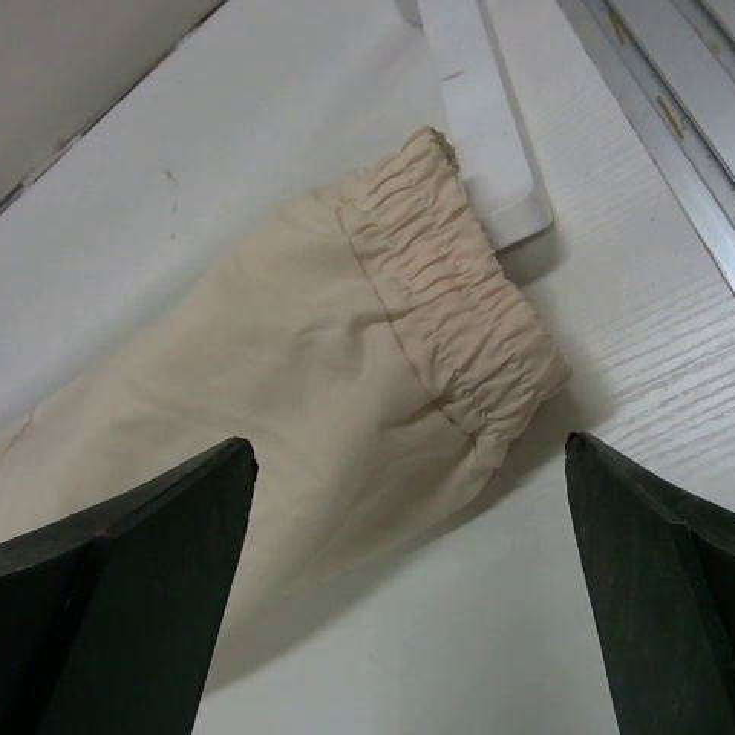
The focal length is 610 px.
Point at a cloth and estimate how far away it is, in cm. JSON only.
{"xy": [360, 340], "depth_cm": 21.3}
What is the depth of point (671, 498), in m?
0.10
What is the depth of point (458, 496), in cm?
22.4
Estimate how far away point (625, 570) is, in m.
0.10
